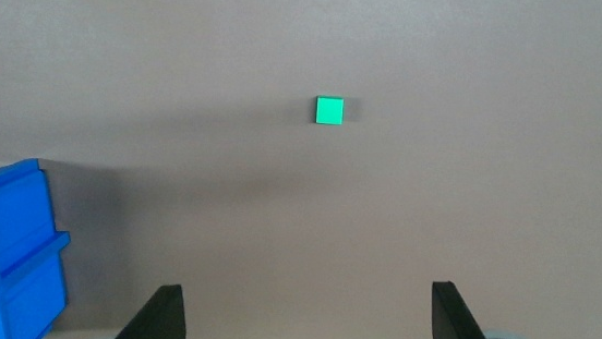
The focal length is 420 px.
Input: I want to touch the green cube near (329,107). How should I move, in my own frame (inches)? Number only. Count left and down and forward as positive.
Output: -0.2, -2.0, 16.5
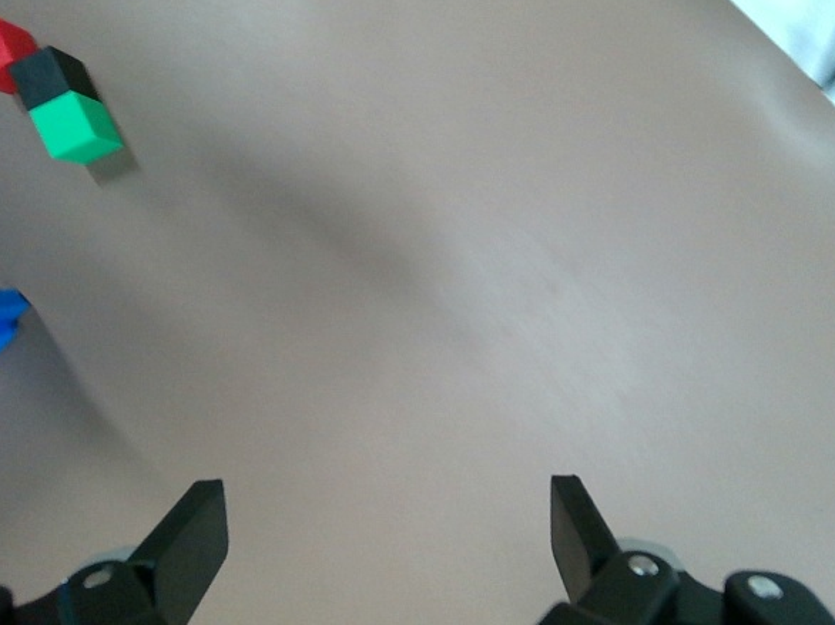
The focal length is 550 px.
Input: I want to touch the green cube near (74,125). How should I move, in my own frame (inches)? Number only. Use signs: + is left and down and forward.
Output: 8.8, -5.6, 8.8
